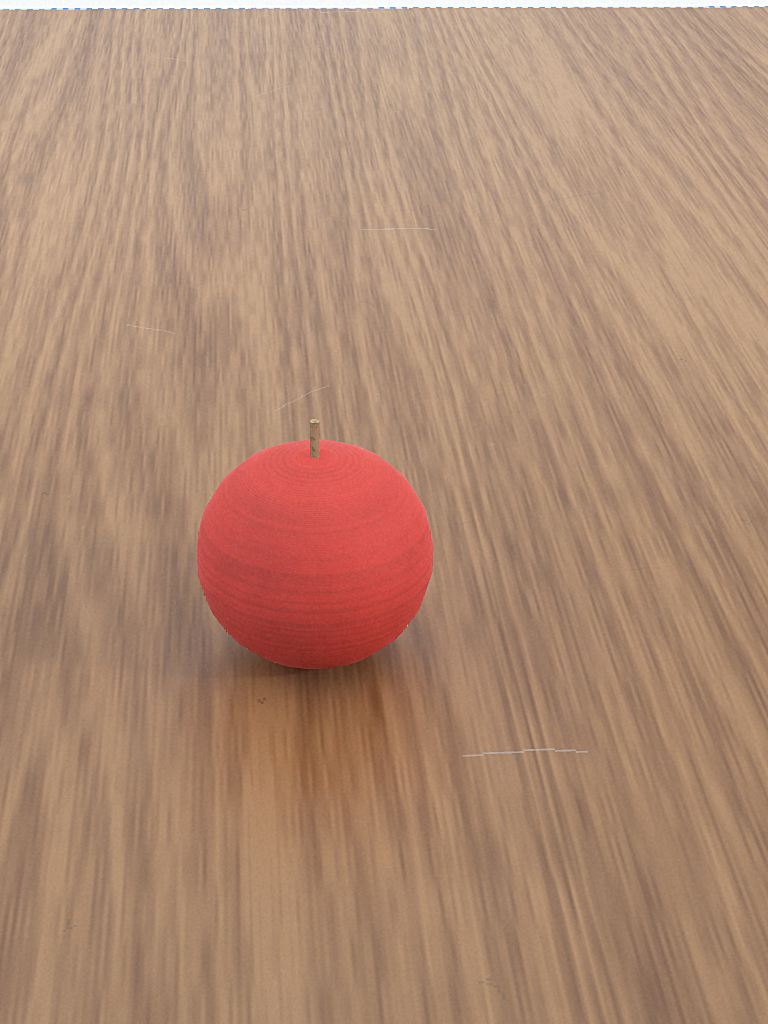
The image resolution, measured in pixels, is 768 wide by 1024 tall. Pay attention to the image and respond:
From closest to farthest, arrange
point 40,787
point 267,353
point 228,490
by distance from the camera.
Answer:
point 40,787, point 228,490, point 267,353

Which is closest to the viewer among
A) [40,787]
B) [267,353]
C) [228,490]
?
[40,787]

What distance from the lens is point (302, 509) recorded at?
464 mm

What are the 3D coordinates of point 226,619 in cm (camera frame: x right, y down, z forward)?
(-4.1, 2.8, 47.9)

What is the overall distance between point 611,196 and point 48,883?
50.6 cm

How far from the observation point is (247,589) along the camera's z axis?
46.7 cm

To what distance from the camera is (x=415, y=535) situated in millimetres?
477

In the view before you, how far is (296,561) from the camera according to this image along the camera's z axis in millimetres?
462

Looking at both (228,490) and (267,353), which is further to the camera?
(267,353)

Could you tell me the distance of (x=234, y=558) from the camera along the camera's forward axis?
18.43 inches

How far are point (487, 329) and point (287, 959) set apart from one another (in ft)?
1.144

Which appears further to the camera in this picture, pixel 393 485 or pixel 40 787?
pixel 393 485

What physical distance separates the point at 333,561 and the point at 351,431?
16.5 centimetres

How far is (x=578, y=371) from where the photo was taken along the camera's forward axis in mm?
667

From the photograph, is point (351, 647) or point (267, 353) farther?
point (267, 353)

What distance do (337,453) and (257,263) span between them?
29.0cm

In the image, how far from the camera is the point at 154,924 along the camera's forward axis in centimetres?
40.7

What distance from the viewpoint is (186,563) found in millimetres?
544

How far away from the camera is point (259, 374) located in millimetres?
661

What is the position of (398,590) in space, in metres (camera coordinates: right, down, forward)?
(0.004, 0.020, 0.472)

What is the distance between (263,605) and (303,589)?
0.012 m

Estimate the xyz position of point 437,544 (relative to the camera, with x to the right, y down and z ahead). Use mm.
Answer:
(16, 10, 556)

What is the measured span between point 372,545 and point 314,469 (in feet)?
0.083
